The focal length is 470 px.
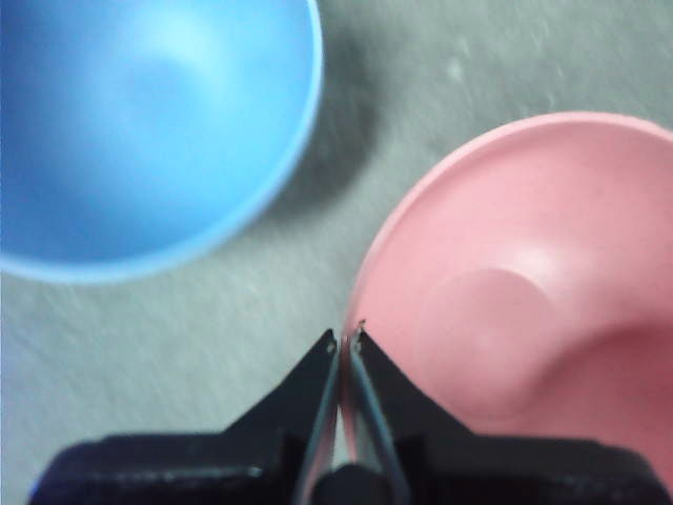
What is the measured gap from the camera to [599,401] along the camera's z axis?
0.158 metres

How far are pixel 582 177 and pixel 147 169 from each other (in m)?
0.175

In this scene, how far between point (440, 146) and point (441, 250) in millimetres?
98

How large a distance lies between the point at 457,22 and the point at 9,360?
27.0 centimetres

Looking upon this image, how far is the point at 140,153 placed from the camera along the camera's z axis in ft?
0.708

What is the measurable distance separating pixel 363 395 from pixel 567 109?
21.8cm

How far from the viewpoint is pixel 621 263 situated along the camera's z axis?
0.159 metres

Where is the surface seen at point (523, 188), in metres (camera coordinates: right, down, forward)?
(0.058, -0.020, 0.155)

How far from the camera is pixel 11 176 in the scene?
176 millimetres

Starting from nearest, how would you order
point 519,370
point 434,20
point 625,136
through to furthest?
1. point 625,136
2. point 519,370
3. point 434,20

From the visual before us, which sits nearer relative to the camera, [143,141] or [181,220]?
[181,220]

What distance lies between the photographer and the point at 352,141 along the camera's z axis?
0.238 metres

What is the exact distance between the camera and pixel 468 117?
246mm

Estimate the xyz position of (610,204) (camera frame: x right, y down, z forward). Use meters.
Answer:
(0.085, -0.015, 0.153)

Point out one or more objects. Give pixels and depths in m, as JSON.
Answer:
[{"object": "red bowl", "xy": [527, 284], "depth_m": 0.173}]

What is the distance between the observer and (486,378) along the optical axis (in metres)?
0.169

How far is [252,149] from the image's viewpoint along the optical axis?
202mm

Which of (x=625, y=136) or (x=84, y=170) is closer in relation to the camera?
(x=625, y=136)
